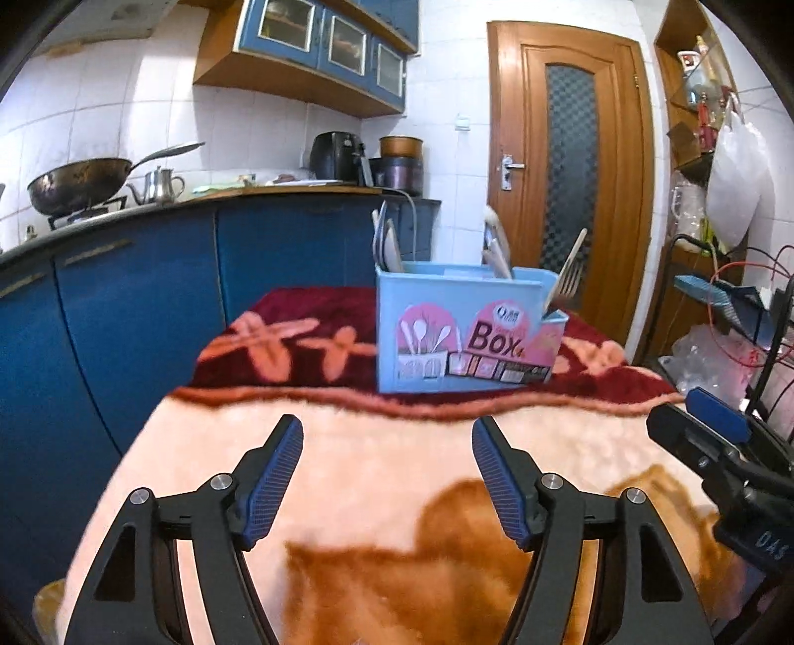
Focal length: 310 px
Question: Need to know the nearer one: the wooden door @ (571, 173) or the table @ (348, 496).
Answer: The nearer one is the table.

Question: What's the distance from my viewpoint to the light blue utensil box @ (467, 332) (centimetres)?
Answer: Looks like 25.6 centimetres.

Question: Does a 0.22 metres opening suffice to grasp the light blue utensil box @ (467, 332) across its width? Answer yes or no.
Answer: yes

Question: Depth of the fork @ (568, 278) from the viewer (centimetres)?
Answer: Maybe 22.5 centimetres.

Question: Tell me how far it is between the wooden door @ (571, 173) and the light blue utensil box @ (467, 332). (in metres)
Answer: Around 1.389 metres, point to point.

